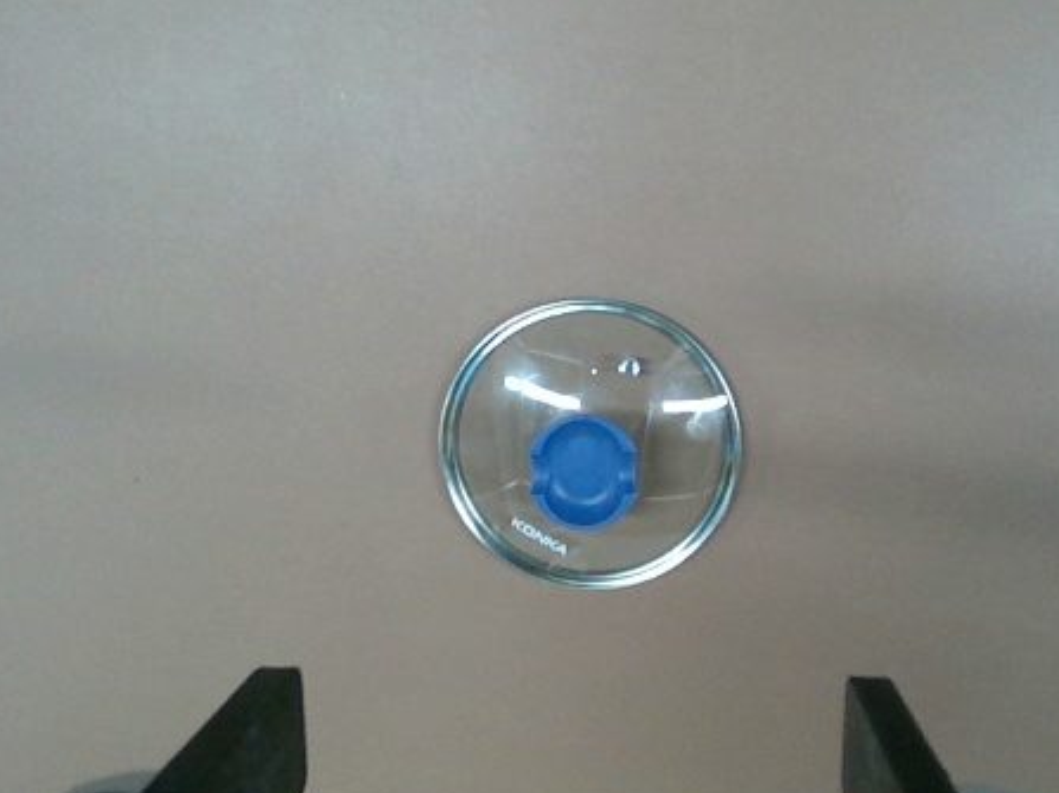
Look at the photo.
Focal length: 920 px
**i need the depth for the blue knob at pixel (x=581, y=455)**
Depth: 47.8 cm.

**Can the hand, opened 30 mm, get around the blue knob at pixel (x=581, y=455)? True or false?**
false

